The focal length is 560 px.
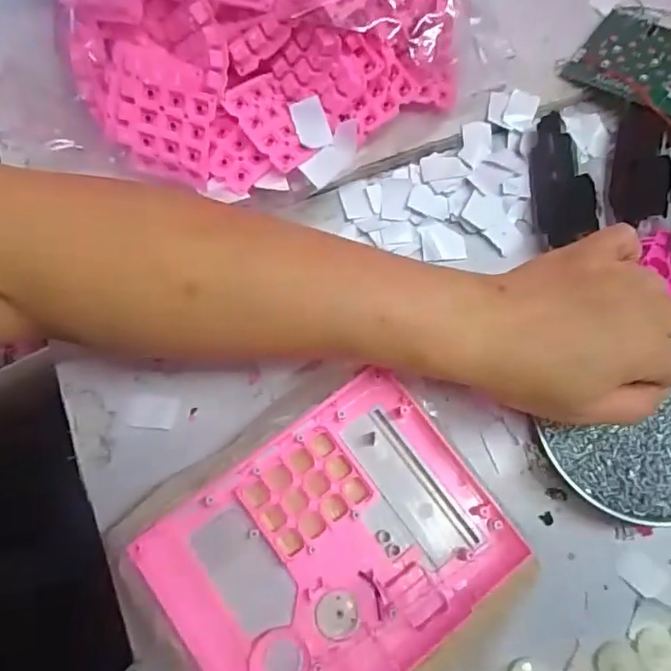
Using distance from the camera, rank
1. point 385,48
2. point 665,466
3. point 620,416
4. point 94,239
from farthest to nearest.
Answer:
1. point 385,48
2. point 665,466
3. point 620,416
4. point 94,239

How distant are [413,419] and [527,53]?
0.950 feet

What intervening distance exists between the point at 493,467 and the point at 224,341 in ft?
0.598

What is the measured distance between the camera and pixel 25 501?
0.406 metres

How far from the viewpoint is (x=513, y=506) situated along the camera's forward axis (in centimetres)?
32.9

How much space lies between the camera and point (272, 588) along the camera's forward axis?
29.5 centimetres

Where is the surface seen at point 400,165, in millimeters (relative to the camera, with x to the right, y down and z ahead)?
(47, -119, 391)

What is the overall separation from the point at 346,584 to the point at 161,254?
0.189 metres

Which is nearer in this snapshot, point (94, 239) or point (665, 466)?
point (94, 239)

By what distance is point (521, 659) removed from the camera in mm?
299

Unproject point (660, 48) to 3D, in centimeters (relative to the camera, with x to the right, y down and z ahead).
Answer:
(22.8, -20.1, 37.3)

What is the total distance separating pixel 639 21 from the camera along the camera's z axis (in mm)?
384

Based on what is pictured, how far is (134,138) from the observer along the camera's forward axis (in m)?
0.359

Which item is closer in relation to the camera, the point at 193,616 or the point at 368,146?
the point at 193,616

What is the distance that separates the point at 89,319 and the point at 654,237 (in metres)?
0.337

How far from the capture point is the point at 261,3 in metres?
0.330

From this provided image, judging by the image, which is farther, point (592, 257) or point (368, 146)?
point (368, 146)

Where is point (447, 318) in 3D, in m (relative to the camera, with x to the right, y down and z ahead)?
(0.053, -0.008, 0.260)

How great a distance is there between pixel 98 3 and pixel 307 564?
1.086ft

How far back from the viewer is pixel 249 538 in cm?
30.2

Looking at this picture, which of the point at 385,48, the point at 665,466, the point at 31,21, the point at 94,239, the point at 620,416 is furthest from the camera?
the point at 31,21

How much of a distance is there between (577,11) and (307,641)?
468 mm

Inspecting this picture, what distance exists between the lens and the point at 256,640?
0.943 ft
